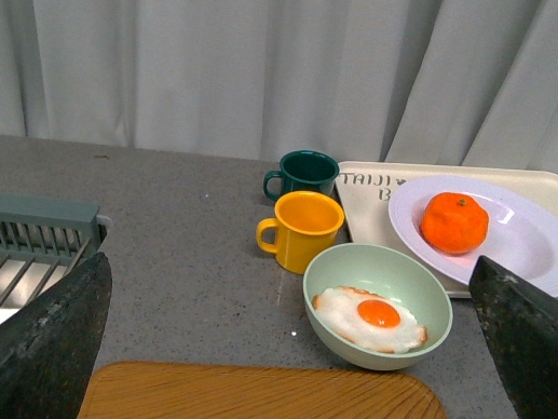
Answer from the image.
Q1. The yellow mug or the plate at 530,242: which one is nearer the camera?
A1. the yellow mug

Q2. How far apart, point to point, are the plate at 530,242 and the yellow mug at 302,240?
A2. about 32.1 cm

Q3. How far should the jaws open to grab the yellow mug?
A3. about 9.2 cm

